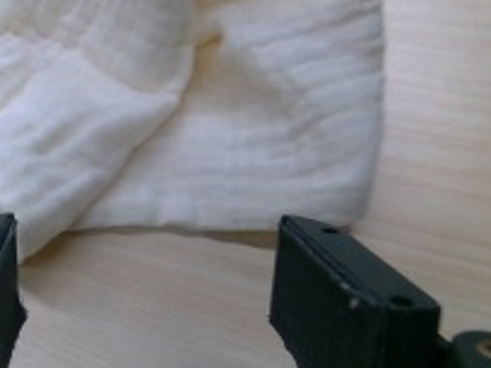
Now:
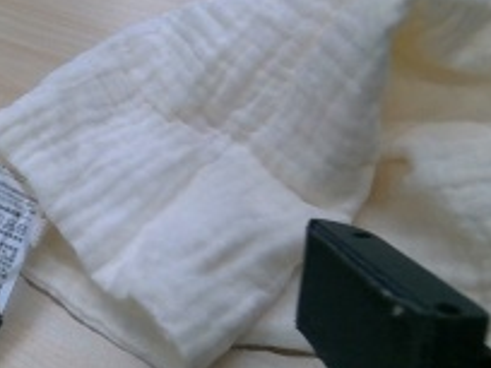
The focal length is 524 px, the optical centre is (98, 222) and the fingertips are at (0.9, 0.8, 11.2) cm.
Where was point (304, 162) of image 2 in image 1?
[129, 49]
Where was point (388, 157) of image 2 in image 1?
[204, 37]
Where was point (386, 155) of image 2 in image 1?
[202, 34]
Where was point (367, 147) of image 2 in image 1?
[181, 21]
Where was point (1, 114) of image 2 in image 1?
out of view
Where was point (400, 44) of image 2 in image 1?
out of view
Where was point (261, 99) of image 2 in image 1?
out of view
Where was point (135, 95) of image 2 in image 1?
out of view
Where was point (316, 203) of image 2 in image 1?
[145, 89]
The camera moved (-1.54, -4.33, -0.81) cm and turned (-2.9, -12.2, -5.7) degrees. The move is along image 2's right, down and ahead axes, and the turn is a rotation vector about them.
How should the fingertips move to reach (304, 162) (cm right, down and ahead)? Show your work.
In image 1: (129, 49)
Lens distortion: small
With the camera's turn undone = (129, 49) rotated by (2.9, 12.2, 5.7) degrees = (265, 21)
Parallax in y = 21 − 162 = -141 px
Pixels from centre = 21 − 222 = -201 px
Depth = (focal length × move down − pixels from centre × move ahead) ÷ parallax = (524 × (-4.33) − (-201) × (-0.81)) ÷ (-141) = (-2268.92 − 162.81) ÷ (-141) = -2431.73 ÷ (-141) = 17.2 cm
Right of the camera = (x − centre x) × depth ÷ focal length = (304 − 98) × 17.2 ÷ 524 = 6.8 cm
Down from the camera = (y − centre y) × depth ÷ focal length = (162 − 222) × 17.2 ÷ 524 = -2.0 cm
From the fingertips = (right, down, depth) − fingertips = (6.8, -2.0, 17.2) − (0.9, 0.8, 11.2) = (5.9, -2.8, 6.0) cm
If I closed now, would that point be between the fingertips? no
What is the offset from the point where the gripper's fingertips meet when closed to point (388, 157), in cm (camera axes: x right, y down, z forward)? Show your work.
In image 1: (204, 37)
Lens distortion: small
With the camera's turn undone = (204, 37) rotated by (2.9, 12.2, 5.7) degrees = (352, 10)
Parallax in y = 10 − 157 = -147 px
Pixels from centre = 10 − 222 = -212 px
Depth = (focal length × move down − pixels from centre × move ahead) ÷ parallax = (524 × (-4.33) − (-212) × (-0.81)) ÷ (-147) = (-2268.92 − 171.72) ÷ (-147) = -2440.64 ÷ (-147) = 16.6 cm
Right of the camera = (x − centre x) × depth ÷ focal length = (388 − 98) × 16.6 ÷ 524 = 9.2 cm
Down from the camera = (y − centre y) × depth ÷ focal length = (157 − 222) × 16.6 ÷ 524 = -2.1 cm
From the fingertips = (right, down, depth) − fingertips = (9.2, -2.1, 16.6) − (0.9, 0.8, 11.2) = (8.3, -2.9, 5.4) cm
If I closed now, would that point be between the fingertips? no
